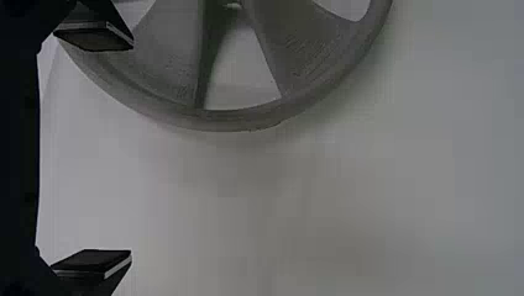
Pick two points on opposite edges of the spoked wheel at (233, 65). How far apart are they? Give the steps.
Physical size ≈ 20.8 cm
Opposite edges: (79, 65), (354, 65)
Size in the image = 354 - 79 = 275 px
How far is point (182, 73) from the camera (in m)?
0.230
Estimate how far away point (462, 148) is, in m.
0.255
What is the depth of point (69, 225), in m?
0.243
